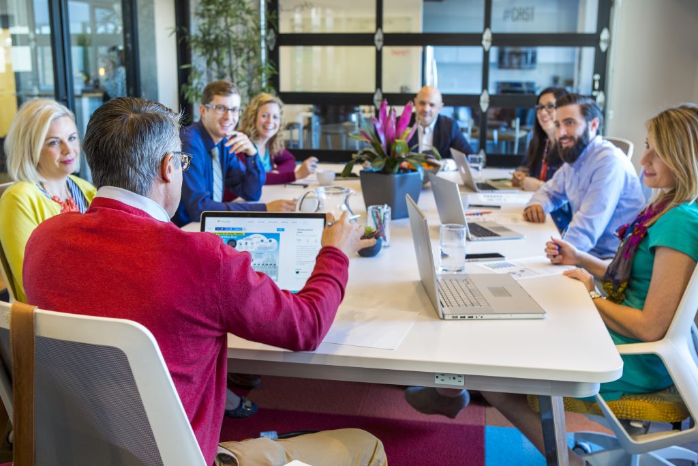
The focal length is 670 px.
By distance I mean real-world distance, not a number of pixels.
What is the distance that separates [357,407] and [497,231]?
0.91 m

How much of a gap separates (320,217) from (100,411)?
0.94 meters

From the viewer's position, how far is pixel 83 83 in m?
5.88

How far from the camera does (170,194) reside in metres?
1.30

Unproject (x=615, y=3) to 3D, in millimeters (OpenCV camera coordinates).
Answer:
(2655, -2285, 6676)

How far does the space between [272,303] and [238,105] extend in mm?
2276

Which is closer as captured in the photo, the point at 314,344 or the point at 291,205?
the point at 314,344

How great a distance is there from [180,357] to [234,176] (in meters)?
2.35

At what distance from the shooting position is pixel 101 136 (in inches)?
48.0

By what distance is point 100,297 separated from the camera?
1.11 meters

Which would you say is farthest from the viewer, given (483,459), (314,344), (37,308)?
(483,459)

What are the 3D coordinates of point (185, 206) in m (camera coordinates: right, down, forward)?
(-0.72, -0.12, 2.93)

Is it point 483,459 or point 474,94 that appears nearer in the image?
point 483,459

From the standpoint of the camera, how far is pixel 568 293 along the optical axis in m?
1.87

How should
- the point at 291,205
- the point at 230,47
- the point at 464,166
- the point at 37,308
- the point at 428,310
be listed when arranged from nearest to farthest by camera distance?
1. the point at 37,308
2. the point at 428,310
3. the point at 291,205
4. the point at 464,166
5. the point at 230,47

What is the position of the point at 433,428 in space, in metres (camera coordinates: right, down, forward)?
(0.32, 0.74, 2.53)

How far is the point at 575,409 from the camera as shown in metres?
1.83

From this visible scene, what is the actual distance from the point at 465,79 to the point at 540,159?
3.03 metres

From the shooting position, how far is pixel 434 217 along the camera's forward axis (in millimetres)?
2965

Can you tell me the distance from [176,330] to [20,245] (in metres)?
1.04

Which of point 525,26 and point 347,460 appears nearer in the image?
point 347,460

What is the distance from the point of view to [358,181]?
3.97 metres

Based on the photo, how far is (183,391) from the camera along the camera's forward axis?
1.18 m
